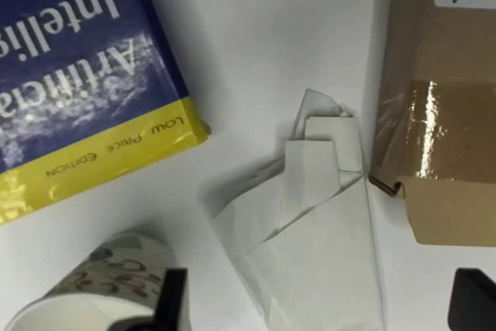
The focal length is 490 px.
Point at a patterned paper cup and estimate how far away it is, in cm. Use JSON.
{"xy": [90, 310], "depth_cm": 20.1}
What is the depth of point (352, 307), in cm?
33.6
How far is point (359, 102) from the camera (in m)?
0.294
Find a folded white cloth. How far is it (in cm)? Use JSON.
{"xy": [321, 256], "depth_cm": 32.0}
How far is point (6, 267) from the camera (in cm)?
31.5
